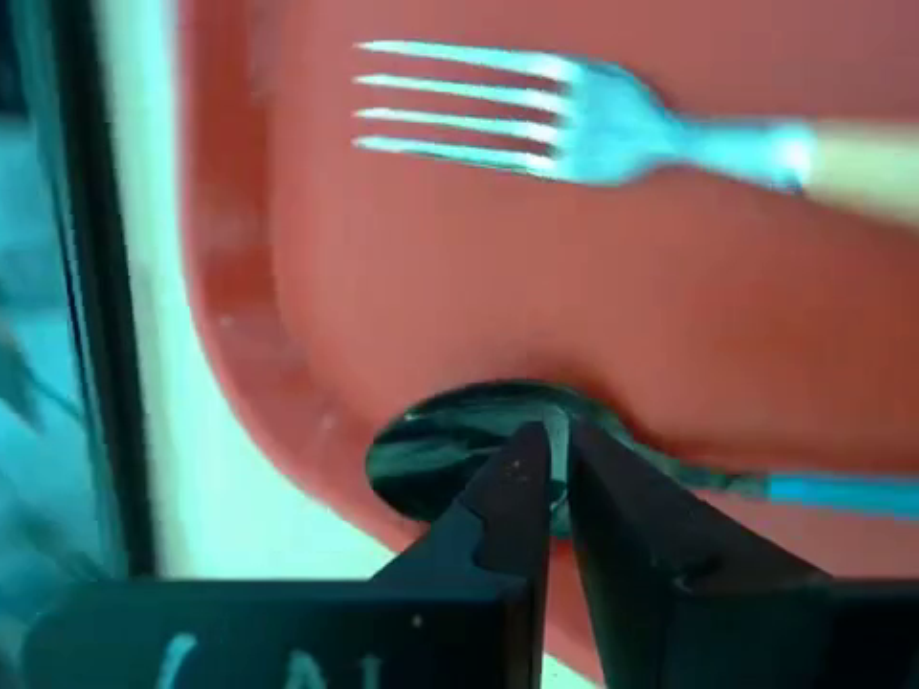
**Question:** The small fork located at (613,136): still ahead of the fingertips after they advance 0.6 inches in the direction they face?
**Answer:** yep

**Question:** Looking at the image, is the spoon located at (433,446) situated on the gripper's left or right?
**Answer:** Left!

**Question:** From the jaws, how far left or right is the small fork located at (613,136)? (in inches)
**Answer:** Roughly 0.5 inches to the right for the small fork located at (613,136).

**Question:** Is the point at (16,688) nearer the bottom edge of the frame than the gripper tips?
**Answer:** Yep.

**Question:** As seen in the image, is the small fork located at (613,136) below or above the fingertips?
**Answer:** The small fork located at (613,136) appears above the fingertips in the image.

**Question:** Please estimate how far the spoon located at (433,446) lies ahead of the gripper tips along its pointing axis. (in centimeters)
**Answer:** 3.4 centimeters in the pointing direction.

